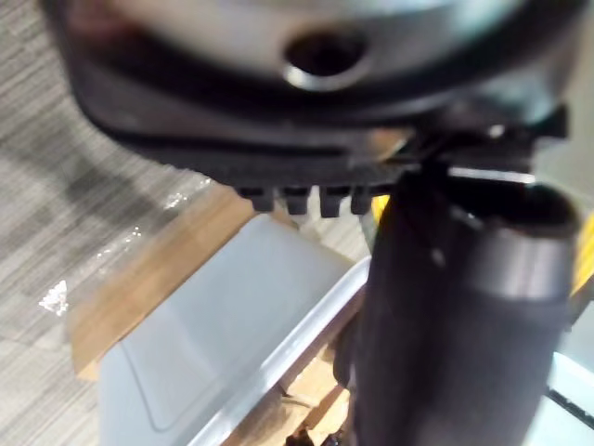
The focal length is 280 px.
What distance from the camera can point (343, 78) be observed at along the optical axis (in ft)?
0.146

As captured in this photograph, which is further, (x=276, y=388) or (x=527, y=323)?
(x=276, y=388)

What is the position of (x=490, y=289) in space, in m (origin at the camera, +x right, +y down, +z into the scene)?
(0.029, 0.008, 0.045)

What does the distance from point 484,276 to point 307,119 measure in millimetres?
39

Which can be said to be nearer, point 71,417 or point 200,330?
point 200,330

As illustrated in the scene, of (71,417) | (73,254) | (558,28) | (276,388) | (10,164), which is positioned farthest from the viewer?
(71,417)

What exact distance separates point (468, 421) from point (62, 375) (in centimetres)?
110.6

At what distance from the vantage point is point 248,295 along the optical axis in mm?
446

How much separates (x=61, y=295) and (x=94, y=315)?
124 millimetres

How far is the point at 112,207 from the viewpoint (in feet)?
2.110

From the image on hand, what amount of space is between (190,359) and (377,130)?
0.482 m

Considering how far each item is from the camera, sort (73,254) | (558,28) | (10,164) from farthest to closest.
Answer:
(73,254)
(10,164)
(558,28)

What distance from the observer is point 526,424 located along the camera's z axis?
0.051 m

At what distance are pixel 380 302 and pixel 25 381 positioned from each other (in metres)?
1.082

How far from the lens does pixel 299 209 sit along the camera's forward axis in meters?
0.114

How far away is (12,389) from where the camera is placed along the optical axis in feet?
2.324

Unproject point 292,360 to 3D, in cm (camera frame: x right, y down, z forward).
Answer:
(-2.2, 16.5, 37.4)

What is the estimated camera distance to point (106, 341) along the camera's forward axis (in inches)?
22.22

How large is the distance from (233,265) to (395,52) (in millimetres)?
491

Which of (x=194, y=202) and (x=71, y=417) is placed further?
(x=71, y=417)

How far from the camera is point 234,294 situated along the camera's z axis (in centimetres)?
46.2

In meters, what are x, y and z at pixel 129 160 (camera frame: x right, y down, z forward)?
(-0.399, -0.174, 0.613)

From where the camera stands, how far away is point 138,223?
0.695 metres
